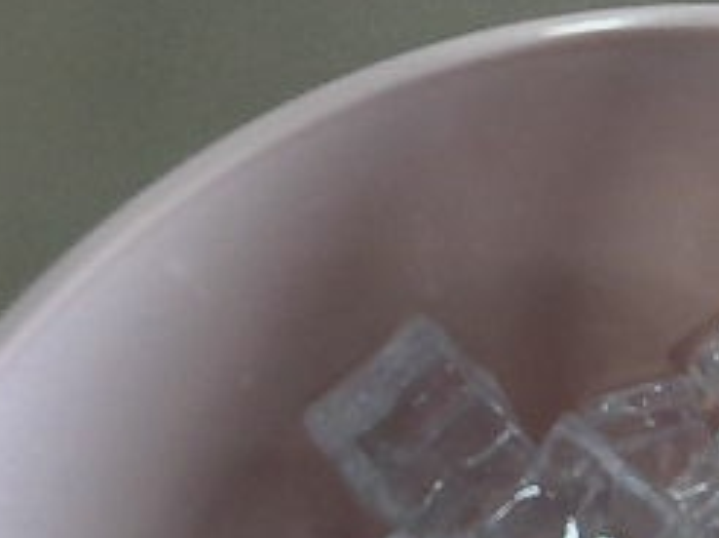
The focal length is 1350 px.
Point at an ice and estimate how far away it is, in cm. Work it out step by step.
Pixel: (419, 431)
Endpoints: (363, 365), (483, 504)
Size in the image = sqrt((483 - 363)**2 + (504 - 365)**2) = 184 px
True size ~ 2.7 cm
Distance = focal length * true size / size in the image = 1350 * 2.7 / 184 = 19.8 cm
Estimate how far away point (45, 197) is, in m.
0.249
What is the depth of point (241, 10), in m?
0.264
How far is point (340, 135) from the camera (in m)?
0.157
